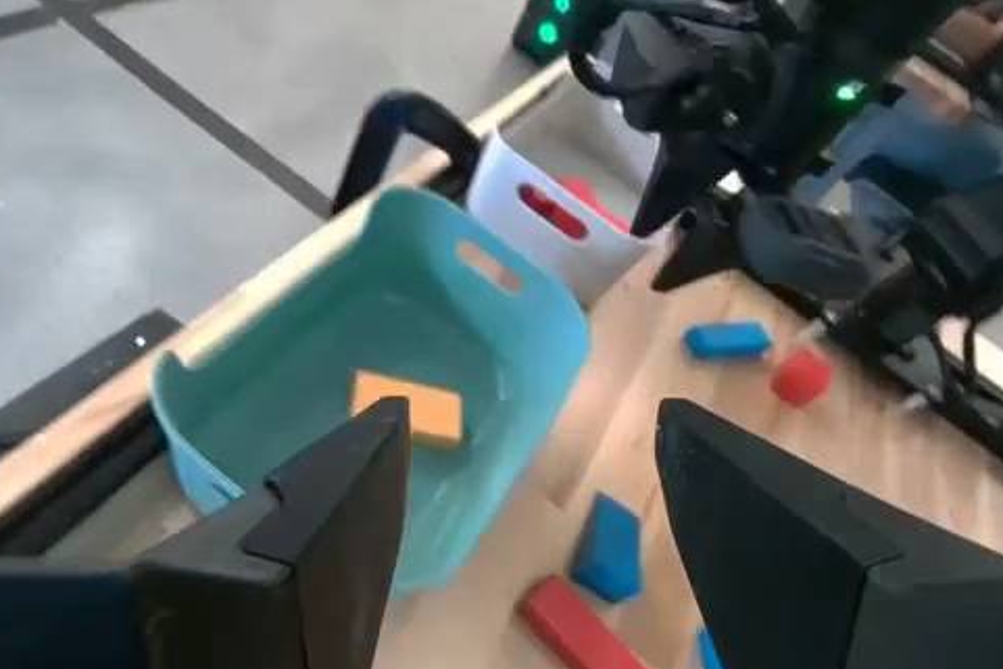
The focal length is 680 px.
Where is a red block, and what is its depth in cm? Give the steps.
Location: (801, 380)
Edges: (780, 399), (820, 359)
Size in the image = √((820 - 780)² + (399 - 359)²) = 57 px
Actual size ≈ 4.3 cm
Distance = focal length · actual size / size in the image = 680 · 4.3 / 57 = 51.3 cm
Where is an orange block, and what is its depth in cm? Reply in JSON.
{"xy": [434, 403], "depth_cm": 37.6}
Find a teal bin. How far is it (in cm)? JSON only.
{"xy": [399, 311], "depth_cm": 42.3}
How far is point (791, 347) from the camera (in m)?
0.574
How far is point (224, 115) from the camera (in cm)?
168.4
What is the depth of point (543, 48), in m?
2.381
